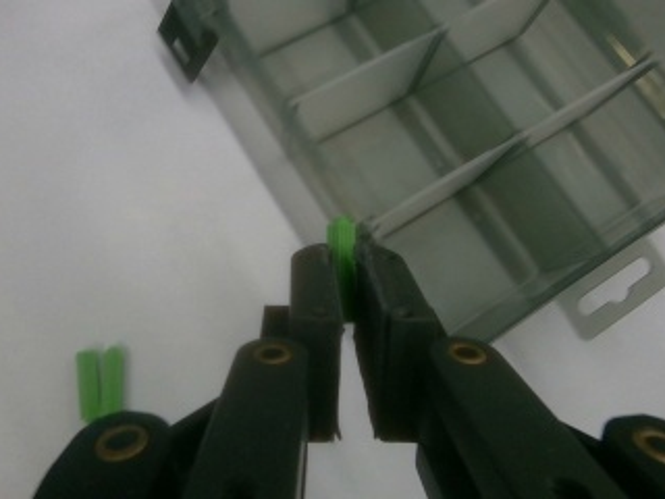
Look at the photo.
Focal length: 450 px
| farther-by the point at (x=587, y=138) vs the point at (x=84, y=169) (inches) | 1.3 |
| measured depth of the point at (x=449, y=294) (inches) | 7.2 |
| the point at (x=412, y=400) to the point at (x=464, y=38) straight line (inches) | 6.1 |
| closer: the point at (x=464, y=38) or the point at (x=412, y=400) | point at (x=412, y=400) |
| lens-to-point at (x=570, y=371) distance (inches) | 7.2 |
| sensor-to-point at (x=98, y=138) distance (inches) | 7.0 |
| direct distance the point at (x=587, y=138)–the point at (x=98, y=138) (inches) | 8.3 |
